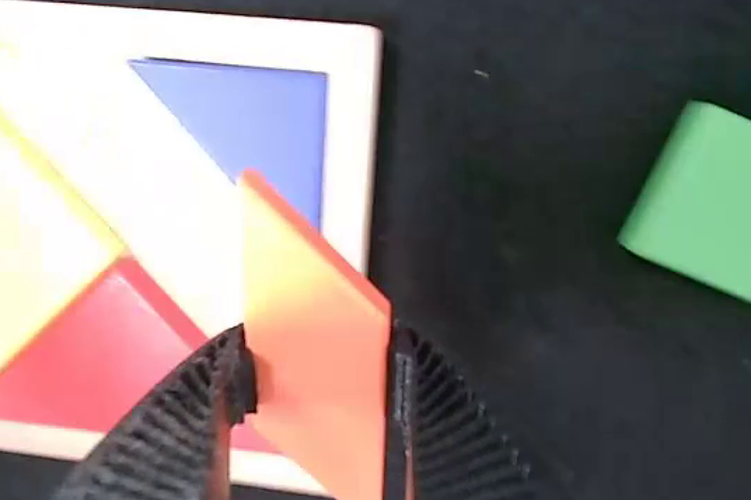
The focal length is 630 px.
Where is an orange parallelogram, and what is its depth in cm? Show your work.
Location: (311, 342)
Endpoints: (252, 352), (388, 348)
Span in pixels = sqrt((388 - 252)^2 + (352 - 348)^2) = 136 px
True span: about 2.8 cm
Distance from the camera = focal length * true span / span in pixels = 630 * 2.8 / 136 = 13.0 cm
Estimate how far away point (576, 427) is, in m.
0.17
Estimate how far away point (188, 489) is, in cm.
8.8
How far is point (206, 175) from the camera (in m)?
0.16
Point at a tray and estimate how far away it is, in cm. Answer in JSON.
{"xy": [355, 147], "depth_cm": 14.9}
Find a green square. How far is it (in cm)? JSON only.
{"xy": [720, 203], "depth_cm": 14.2}
